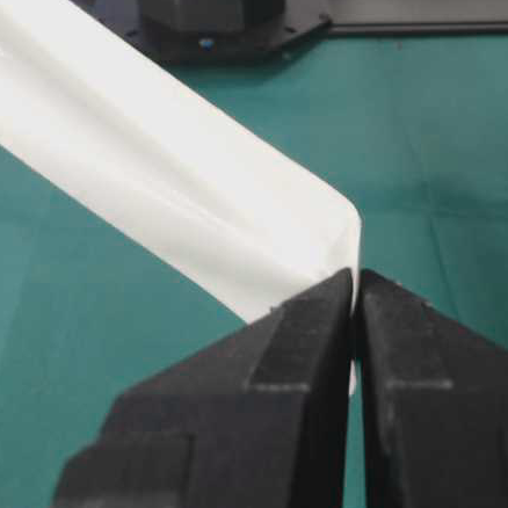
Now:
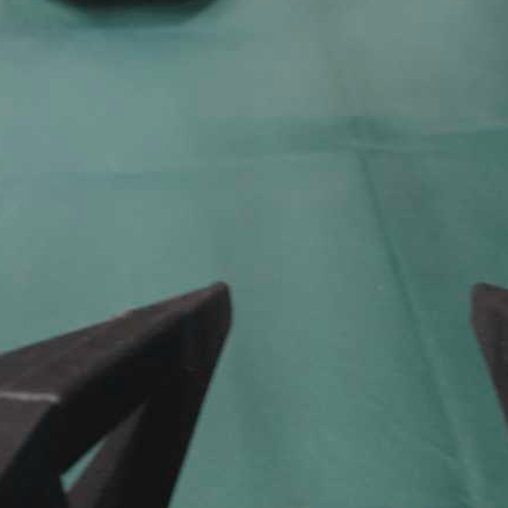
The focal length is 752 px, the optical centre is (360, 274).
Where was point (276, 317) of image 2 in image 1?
hidden
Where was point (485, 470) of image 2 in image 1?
out of view
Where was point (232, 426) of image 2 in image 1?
hidden
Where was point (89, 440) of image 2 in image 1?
on the gripper
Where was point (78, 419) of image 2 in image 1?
on the gripper
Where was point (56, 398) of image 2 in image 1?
on the gripper
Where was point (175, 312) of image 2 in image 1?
on the gripper
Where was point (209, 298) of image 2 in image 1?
on the gripper
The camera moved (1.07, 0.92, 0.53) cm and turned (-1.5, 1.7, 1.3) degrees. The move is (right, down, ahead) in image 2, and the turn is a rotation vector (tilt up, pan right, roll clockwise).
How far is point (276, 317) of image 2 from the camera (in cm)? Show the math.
In image 1: hidden, so can't triangulate
Estimated depth ≈ 38.3 cm
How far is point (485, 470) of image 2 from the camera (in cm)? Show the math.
In image 1: out of view, so can't triangulate
Estimated depth ≈ 33.3 cm
